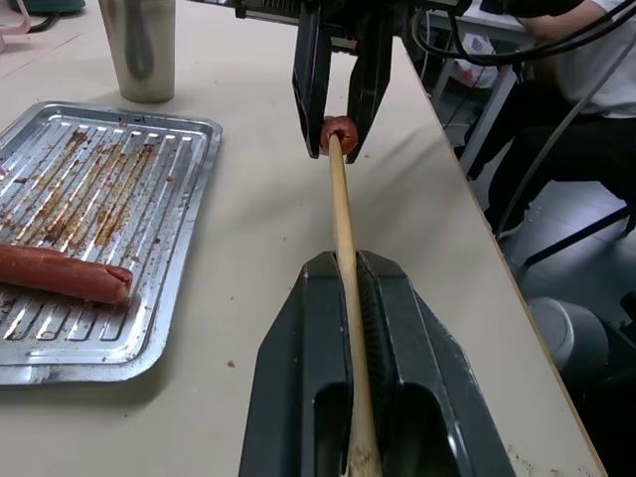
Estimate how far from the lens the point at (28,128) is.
27.8 centimeters
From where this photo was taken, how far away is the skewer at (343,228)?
10.9 centimeters
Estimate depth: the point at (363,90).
17.3 centimeters
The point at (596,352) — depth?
36.2 centimeters
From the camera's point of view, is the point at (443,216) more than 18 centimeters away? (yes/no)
yes
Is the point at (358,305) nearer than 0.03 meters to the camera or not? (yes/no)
no
